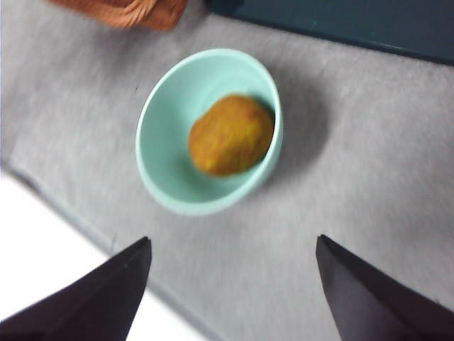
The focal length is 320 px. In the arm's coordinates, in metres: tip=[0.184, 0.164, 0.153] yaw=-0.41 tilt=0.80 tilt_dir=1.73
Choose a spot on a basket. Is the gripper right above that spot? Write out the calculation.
Basket: pixel (157, 14)
Where the gripper would land: (319, 254)
Gap right in the picture ~ -0.123 m
Gap up in the picture ~ 0.216 m
Picture right, in the arm's axes = (cos(yaw), sin(yaw)) = (cos(-0.41), sin(-0.41)) = (0.917, -0.399)
Picture up, in the arm's axes = (-sin(yaw), cos(yaw)) = (0.399, 0.917)
Move = gap right * picture right + gap up * picture up = -0.123 * (0.917, -0.399) + 0.216 * (0.399, 0.917) = (-0.027, 0.247) m
Target = tip + move = (0.184, 0.164) + (-0.027, 0.247) = (0.157, 0.411) m
Length of the move = sqrt((-0.027)**2 + 0.247**2) = 0.248 m
Lined up (within 0.02 m)? 0.248 >= 0.02, so no
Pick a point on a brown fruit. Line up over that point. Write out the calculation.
Brown fruit: pixel (230, 138)
Where the gripper would land: (319, 254)
Gap right in the picture ~ -0.046 m
Gap up in the picture ~ 0.081 m
Picture right, in the arm's axes = (cos(yaw), sin(yaw)) = (cos(-0.41), sin(-0.41)) = (0.917, -0.399)
Picture up, in the arm's axes = (-sin(yaw), cos(yaw)) = (0.399, 0.917)
Move = gap right * picture right + gap up * picture up = -0.046 * (0.917, -0.399) + 0.081 * (0.399, 0.917) = (-0.010, 0.093) m
Target = tip + move = (0.184, 0.164) + (-0.010, 0.093) = (0.174, 0.257) m
Length of the move = sqrt((-0.010)**2 + 0.093**2) = 0.094 m
Already lined up (within 0.02 m)? 0.094 >= 0.02, so no
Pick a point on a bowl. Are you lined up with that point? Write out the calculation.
Bowl: pixel (208, 74)
Where the gripper would land: (319, 254)
Gap right in the picture ~ -0.070 m
Gap up in the picture ~ 0.143 m
Picture right, in the arm's axes = (cos(yaw), sin(yaw)) = (cos(-0.41), sin(-0.41)) = (0.917, -0.399)
Picture up, in the arm's axes = (-sin(yaw), cos(yaw)) = (0.399, 0.917)
Move = gap right * picture right + gap up * picture up = -0.070 * (0.917, -0.399) + 0.143 * (0.399, 0.917) = (-0.007, 0.159) m
Target = tip + move = (0.184, 0.164) + (-0.007, 0.159) = (0.177, 0.323) m
Length of the move = sqrt((-0.007)**2 + 0.159**2) = 0.159 m
Lined up (within 0.02 m)? 0.159 >= 0.02, so no
